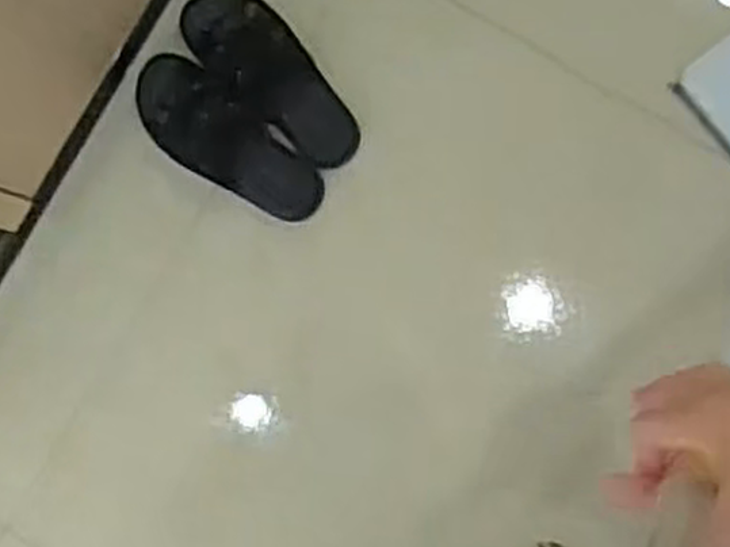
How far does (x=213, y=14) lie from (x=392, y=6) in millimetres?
198

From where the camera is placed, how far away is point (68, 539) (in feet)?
4.109

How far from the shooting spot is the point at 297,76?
3.861 ft

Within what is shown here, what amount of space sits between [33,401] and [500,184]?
60.2cm

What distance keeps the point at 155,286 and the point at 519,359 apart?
1.430 feet

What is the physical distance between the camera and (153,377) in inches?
49.94

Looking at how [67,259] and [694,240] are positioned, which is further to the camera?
[67,259]

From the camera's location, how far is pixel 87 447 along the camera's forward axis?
1260 millimetres

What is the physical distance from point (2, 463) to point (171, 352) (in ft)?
0.782

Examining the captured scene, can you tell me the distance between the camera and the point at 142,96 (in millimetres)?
1223

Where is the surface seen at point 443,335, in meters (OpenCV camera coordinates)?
(0.087, 0.069, 1.196)

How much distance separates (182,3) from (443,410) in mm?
549

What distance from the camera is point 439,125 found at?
1193 mm

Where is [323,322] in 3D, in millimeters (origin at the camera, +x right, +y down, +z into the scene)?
(-49, 57, 1238)

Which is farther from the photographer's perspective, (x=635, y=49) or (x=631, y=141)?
(x=635, y=49)

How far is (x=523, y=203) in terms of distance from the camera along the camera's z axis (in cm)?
117.6

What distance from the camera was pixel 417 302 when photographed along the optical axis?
3.953 ft

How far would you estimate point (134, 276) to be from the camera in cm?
126.1

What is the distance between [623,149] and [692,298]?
172mm

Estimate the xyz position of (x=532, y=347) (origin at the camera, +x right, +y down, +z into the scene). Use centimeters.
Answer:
(18.2, 8.0, 116.7)

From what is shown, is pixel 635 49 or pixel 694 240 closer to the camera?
pixel 694 240
